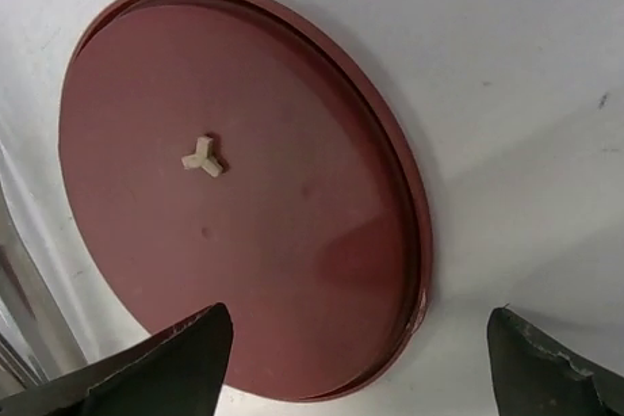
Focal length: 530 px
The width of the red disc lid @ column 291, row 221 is 13.9 centimetres.
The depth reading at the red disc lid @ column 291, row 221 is 15.5 centimetres.
